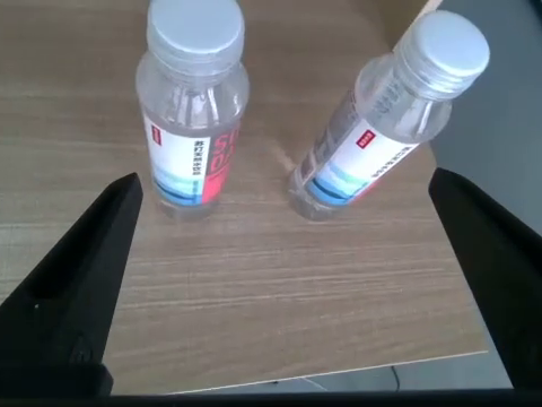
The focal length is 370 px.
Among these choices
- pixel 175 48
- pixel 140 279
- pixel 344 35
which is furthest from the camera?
pixel 344 35

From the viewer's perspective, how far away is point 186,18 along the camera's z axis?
0.497ft

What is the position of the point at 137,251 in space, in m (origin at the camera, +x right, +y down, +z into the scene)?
(-0.112, 0.040, 0.304)

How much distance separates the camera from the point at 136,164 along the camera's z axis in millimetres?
332

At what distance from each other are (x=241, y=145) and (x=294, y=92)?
0.296 ft

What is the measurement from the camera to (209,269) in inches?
12.34

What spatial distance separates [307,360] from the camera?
11.85 inches

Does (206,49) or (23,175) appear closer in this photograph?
(206,49)

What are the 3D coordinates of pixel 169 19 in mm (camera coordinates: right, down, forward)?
(-42, -76, 149)

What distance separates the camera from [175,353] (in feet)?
0.920

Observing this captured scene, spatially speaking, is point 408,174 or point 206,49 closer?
point 206,49

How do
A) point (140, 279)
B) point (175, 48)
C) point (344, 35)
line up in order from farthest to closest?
1. point (344, 35)
2. point (140, 279)
3. point (175, 48)

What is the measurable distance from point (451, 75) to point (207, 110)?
116 millimetres

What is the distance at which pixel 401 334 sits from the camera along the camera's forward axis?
1.091ft

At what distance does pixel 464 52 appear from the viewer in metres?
0.177

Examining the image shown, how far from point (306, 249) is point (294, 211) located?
0.037 metres

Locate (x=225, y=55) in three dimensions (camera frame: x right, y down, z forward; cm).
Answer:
(-1.9, -6.3, 15.5)

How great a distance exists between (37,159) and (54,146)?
1.9 centimetres

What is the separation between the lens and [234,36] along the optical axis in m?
0.153

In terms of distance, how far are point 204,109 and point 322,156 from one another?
0.365ft

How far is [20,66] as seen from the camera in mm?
336

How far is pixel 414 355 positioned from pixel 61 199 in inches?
13.25
